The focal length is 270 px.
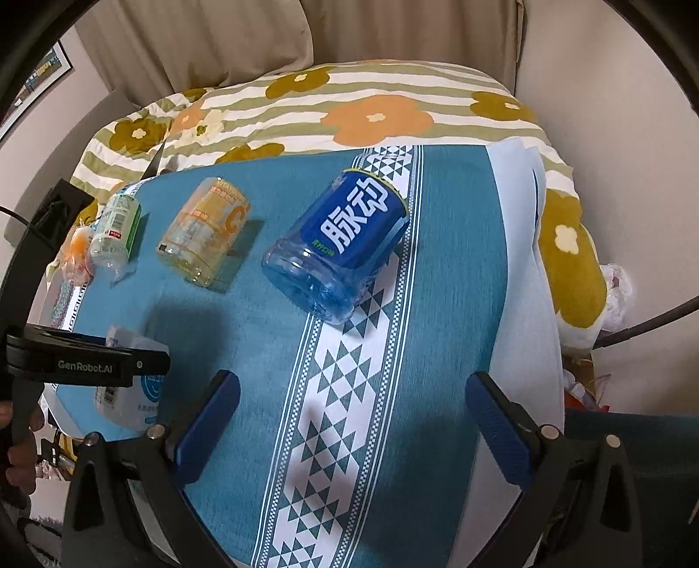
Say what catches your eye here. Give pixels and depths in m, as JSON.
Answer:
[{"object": "floral blanket", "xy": [371, 104], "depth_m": 0.618}]

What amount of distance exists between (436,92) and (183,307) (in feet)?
2.857

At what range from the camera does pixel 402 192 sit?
22.8 cm

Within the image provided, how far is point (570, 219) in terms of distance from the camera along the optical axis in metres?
0.299

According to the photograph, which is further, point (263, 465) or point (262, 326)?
point (262, 326)

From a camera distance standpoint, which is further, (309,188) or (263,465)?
(309,188)

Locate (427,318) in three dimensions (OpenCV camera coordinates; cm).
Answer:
(5.3, 1.4, 17.9)

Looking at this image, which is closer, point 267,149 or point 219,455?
point 219,455

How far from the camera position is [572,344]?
30.9 cm

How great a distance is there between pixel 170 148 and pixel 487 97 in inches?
45.39

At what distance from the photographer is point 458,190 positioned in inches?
8.71

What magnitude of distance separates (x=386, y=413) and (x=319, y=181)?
21.8 cm

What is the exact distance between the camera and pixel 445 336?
171mm

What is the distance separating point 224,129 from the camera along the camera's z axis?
0.733m

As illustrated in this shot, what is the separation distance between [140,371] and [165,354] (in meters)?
0.031

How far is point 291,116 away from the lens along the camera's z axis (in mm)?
658

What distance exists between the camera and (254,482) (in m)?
0.148

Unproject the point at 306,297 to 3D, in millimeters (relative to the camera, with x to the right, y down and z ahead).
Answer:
(-26, 0, 163)
